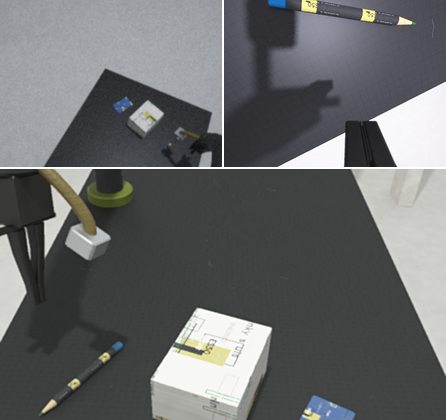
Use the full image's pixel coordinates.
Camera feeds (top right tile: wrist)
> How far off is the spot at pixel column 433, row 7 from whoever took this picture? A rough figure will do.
7 in
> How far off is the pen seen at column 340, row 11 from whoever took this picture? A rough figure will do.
6 in
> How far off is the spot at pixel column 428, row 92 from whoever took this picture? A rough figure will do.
44 in
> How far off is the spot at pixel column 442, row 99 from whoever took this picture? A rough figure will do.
46 in
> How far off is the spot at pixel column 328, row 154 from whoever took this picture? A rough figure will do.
44 in
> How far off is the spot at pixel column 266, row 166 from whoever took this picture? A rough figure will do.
8 in
